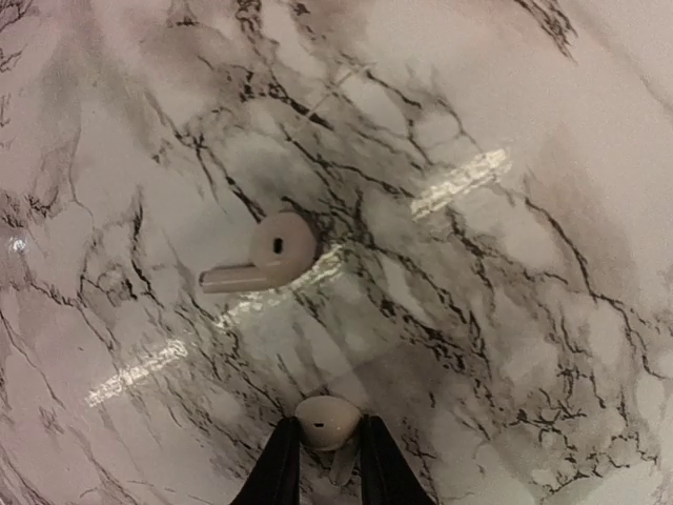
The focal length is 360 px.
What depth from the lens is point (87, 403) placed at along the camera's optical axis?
110 mm

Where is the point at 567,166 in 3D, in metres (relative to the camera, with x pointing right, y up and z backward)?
(0.065, 0.022, -0.081)

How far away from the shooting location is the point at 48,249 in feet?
0.346

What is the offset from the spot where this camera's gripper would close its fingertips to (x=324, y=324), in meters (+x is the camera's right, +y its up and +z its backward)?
(-0.002, 0.032, 0.000)

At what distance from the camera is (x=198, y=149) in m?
0.094

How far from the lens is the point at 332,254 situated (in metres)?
0.092

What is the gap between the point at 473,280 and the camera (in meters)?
0.088

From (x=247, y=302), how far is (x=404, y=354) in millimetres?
44

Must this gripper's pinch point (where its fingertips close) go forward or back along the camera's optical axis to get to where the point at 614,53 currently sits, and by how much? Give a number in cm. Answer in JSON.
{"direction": "back", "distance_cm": 1.9}

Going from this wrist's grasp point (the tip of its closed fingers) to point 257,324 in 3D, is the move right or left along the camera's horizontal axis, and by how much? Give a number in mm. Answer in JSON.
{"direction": "left", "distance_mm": 20}

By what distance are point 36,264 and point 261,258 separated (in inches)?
3.91

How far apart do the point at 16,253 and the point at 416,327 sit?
0.151m

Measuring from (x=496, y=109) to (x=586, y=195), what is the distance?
3.4 centimetres

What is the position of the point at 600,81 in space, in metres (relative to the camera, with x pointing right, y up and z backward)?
(0.080, 0.049, -0.077)

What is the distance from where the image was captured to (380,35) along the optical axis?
8.5 cm

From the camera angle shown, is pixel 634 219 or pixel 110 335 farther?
pixel 110 335

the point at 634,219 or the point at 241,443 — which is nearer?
the point at 634,219

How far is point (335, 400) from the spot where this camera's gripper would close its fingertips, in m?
0.010

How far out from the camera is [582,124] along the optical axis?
8.0 centimetres

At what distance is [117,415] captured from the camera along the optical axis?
0.108m

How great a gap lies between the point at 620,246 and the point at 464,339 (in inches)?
2.16

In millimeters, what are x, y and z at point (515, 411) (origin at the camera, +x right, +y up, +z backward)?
(55, -47, -89)

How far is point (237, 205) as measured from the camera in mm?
94

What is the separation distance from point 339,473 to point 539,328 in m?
0.073
